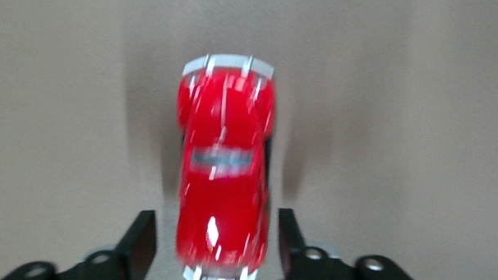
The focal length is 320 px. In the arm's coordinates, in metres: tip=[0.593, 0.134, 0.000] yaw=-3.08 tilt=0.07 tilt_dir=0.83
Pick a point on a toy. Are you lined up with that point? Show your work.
Toy: at (227, 92)
Spot straight below the gripper: (217, 224)
Error right in the image ≈ 0.008 m
Error up in the image ≈ 0.070 m
Image right, in the arm's axes = (cos(yaw), sin(yaw)) = (cos(-3.08), sin(-3.08)) = (-0.998, -0.062)
Image up, in the arm's axes = (-sin(yaw), cos(yaw)) = (0.062, -0.998)
Move = error right × image right + error up × image up = 0.008 × (-0.998, -0.062) + 0.070 × (0.062, -0.998) = (-0.004, -0.070) m
Target = tip + move = (0.593, 0.134) + (-0.004, -0.070) = (0.589, 0.064) m
Distance to move = √((-0.004)² + (-0.070)²) = 0.070 m
Lined up (within 0.02 m)? 0.070 ≥ 0.02, so no
